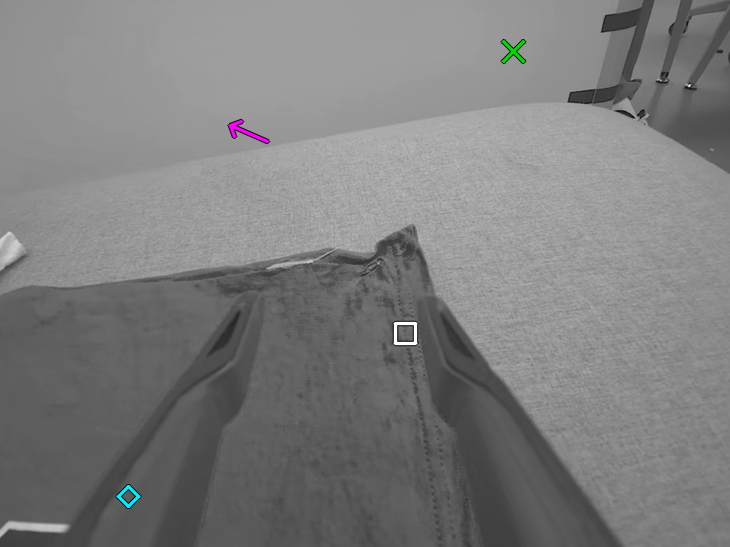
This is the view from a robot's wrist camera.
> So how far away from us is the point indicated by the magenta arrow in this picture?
approximately 545 mm
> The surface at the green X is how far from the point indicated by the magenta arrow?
approximately 398 mm
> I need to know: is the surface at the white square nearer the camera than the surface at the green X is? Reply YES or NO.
YES
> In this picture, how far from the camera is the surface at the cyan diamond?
approximately 53 mm
